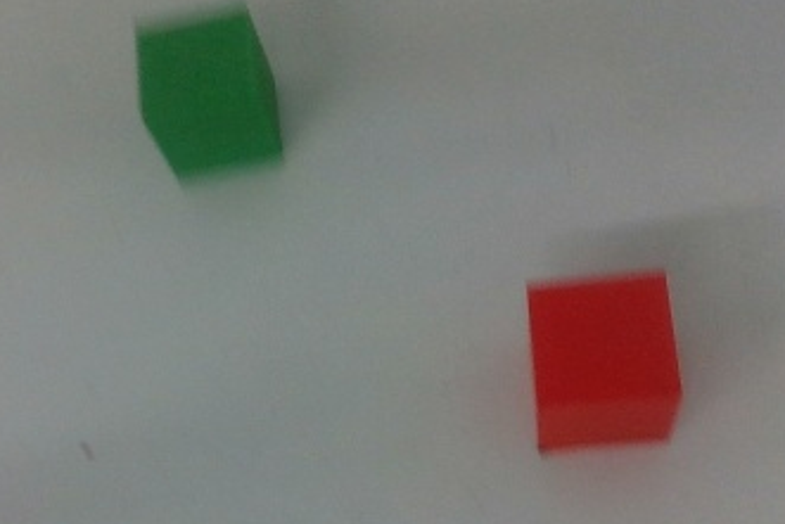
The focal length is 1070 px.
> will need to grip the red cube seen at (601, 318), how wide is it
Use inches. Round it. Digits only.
2
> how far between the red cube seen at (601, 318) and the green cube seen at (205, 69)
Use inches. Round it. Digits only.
8
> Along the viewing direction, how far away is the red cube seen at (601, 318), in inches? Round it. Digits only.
15
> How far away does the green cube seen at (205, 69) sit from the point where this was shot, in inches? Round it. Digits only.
18
